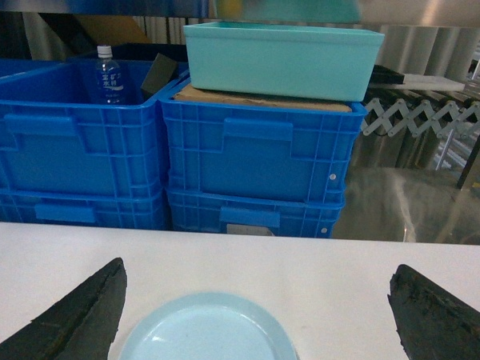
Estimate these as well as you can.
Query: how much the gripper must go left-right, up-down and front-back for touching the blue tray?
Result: 0.035 metres left, 0.250 metres down and 0.152 metres forward in the gripper frame.
